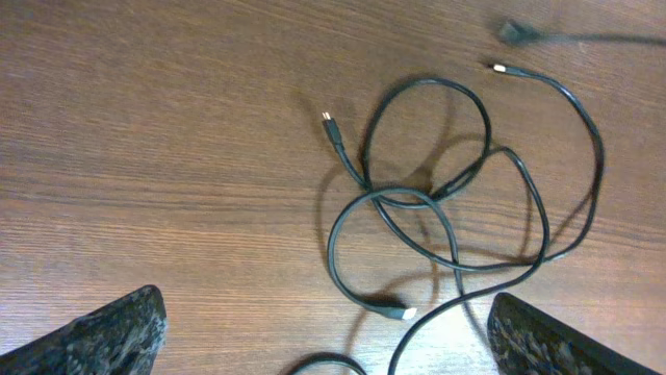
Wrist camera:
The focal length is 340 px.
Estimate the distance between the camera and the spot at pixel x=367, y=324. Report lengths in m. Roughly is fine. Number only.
0.30
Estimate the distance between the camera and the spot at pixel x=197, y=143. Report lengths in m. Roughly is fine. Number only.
0.26
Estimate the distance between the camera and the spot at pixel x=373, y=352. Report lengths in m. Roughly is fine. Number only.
0.31
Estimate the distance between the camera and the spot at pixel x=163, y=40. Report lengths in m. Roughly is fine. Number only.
0.25
